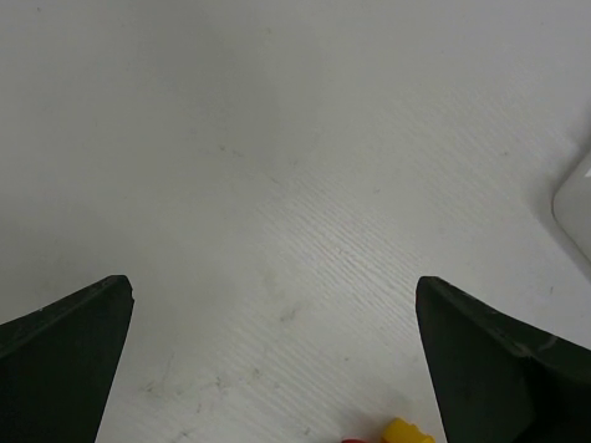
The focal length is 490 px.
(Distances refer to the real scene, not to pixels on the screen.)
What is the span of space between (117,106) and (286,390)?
6.71 inches

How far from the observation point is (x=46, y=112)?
0.767 feet

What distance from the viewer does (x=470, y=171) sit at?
0.973 ft

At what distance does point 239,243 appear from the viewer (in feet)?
0.840

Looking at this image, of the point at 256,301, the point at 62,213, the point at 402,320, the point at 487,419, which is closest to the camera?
the point at 487,419

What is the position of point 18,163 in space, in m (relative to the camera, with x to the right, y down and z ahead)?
(-0.131, -0.027, 0.229)

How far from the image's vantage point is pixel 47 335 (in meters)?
0.100

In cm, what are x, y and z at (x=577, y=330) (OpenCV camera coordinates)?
(18.5, 7.1, 31.3)

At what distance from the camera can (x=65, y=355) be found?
0.107 meters

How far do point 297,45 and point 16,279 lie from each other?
0.186m

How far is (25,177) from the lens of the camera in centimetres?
23.0

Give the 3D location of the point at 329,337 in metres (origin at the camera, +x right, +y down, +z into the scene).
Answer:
(0.019, 0.064, 0.267)

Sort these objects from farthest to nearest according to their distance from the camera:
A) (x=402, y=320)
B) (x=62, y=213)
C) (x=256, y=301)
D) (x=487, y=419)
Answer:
(x=402, y=320) → (x=256, y=301) → (x=62, y=213) → (x=487, y=419)

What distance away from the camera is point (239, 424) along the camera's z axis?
251 millimetres

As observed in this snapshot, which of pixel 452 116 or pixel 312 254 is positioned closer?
pixel 312 254

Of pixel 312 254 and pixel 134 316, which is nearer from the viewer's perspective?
pixel 134 316

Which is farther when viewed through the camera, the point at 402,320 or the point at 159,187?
the point at 402,320

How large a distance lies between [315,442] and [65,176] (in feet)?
0.621

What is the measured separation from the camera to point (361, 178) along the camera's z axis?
10.89 inches

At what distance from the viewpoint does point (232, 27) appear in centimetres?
26.0

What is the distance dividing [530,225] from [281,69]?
0.601 ft

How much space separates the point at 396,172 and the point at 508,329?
0.191m

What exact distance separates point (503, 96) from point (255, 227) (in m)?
0.179
